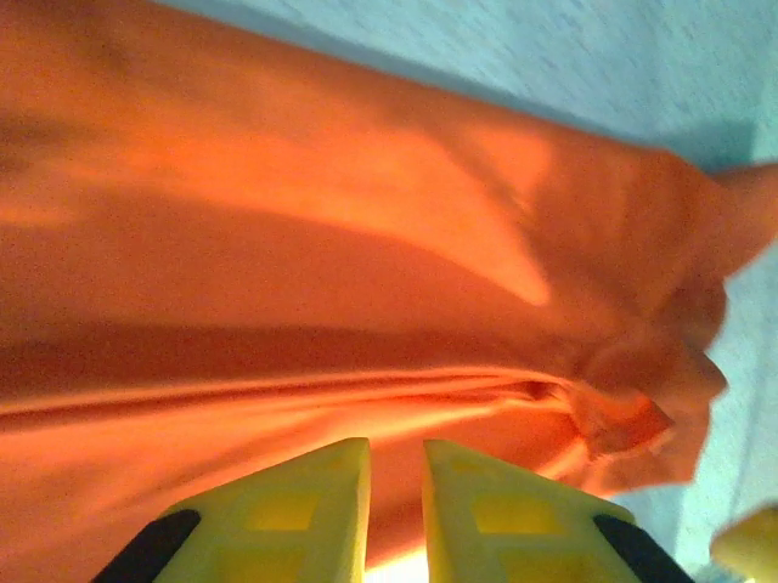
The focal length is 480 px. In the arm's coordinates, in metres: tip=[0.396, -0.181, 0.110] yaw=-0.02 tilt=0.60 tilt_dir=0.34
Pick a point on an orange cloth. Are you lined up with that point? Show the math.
Orange cloth: at (276, 249)
Going straight down, the gripper lands at: (258, 328)
Error right in the image ≈ 0.009 m
Error up in the image ≈ 0.026 m
Image right, in the arm's axes = (cos(yaw), sin(yaw)) = (cos(-0.02), sin(-0.02)) = (1.000, -0.020)
Image up, in the arm's axes = (-sin(yaw), cos(yaw)) = (0.020, 1.000)
Move = error right × image right + error up × image up = 0.009 × (1.000, -0.020) + 0.026 × (0.020, 1.000) = (0.010, 0.026) m
Goal = tip + move = (0.396, -0.181) + (0.010, 0.026) = (0.406, -0.155) m
Distance to move = √(0.010² + 0.026²) = 0.028 m
Lined up (within 0.02 m)? 0.028 ≥ 0.02, so no
